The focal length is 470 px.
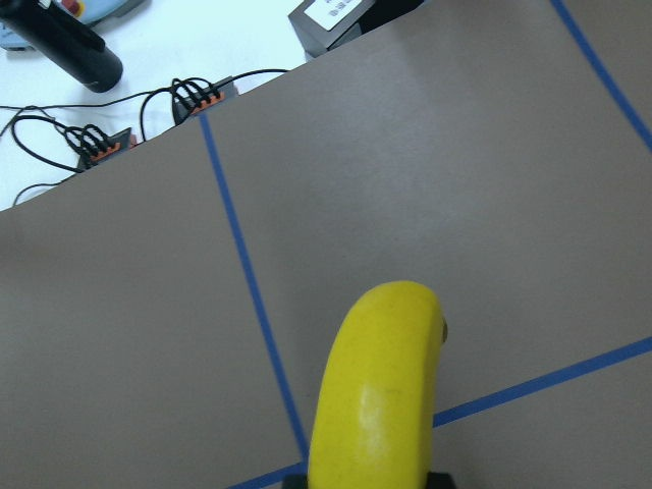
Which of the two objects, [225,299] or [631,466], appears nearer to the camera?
[631,466]

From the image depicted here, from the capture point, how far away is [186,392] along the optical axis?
475 mm

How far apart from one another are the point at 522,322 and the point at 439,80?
0.839 feet

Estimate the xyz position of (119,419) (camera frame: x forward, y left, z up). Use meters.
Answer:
(0.488, 0.215, -0.184)

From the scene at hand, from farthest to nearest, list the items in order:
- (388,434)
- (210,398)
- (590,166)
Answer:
(210,398), (590,166), (388,434)

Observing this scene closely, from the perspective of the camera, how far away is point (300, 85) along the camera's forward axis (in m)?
0.53

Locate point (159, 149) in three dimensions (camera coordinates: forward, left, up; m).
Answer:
(0.562, 0.199, 0.112)

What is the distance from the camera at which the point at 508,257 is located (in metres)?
0.42

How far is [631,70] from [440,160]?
0.19 meters

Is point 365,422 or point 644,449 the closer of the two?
point 365,422

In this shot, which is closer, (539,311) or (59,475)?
(539,311)

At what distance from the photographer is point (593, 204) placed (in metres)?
0.42

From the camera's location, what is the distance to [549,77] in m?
0.46

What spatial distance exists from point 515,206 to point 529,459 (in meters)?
0.22

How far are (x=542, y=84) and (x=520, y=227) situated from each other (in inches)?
5.83

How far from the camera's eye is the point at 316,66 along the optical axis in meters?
0.53

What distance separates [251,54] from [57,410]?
0.53m

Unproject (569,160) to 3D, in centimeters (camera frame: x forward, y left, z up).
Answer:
(43.3, -22.5, 7.6)

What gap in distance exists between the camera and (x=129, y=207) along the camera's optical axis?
55.3 centimetres

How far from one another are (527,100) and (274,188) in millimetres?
269

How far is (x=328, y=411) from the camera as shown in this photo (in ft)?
0.50

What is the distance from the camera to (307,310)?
463mm

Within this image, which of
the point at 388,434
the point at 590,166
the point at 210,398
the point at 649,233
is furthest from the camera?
the point at 210,398
